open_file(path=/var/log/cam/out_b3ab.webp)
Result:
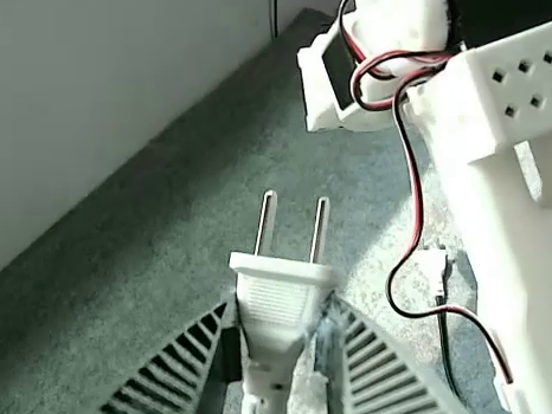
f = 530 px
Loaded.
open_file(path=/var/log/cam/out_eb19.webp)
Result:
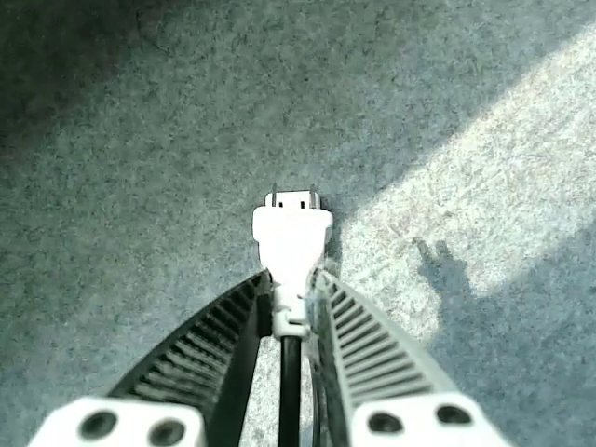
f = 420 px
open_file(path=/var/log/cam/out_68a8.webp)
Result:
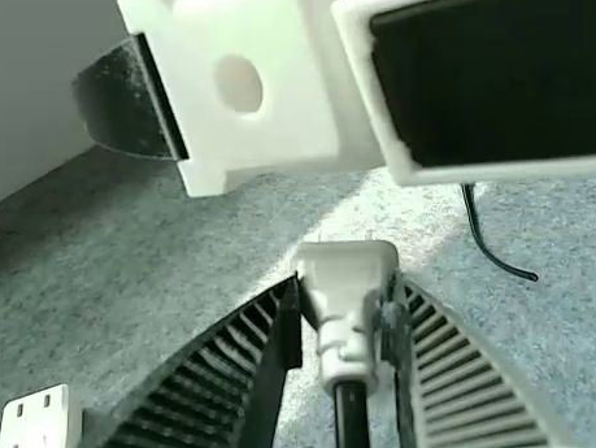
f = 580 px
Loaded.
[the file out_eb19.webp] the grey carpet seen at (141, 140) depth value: 26.8 cm
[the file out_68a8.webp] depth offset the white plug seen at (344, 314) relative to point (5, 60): -36.1 cm
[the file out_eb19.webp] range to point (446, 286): 23.9 cm
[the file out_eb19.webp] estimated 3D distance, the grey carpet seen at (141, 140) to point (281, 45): 10.6 cm
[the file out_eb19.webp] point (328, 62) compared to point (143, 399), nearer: point (143, 399)
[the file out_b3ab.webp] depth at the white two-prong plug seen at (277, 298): 12.8 cm
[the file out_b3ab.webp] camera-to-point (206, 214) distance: 50.5 cm
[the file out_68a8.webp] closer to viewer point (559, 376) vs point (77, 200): point (559, 376)
